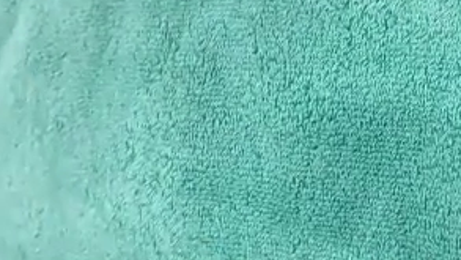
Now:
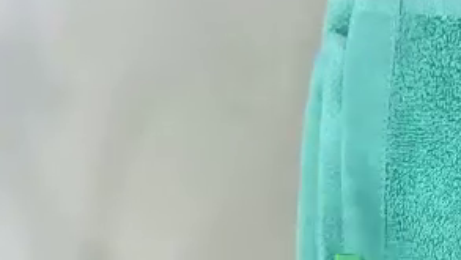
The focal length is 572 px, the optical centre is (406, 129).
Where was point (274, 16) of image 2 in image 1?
out of view
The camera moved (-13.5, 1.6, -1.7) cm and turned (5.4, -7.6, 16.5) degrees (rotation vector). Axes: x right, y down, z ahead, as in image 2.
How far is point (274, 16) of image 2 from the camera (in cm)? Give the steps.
Same point in image 1: out of view, so can't triangulate
Depth ~ 24.0 cm
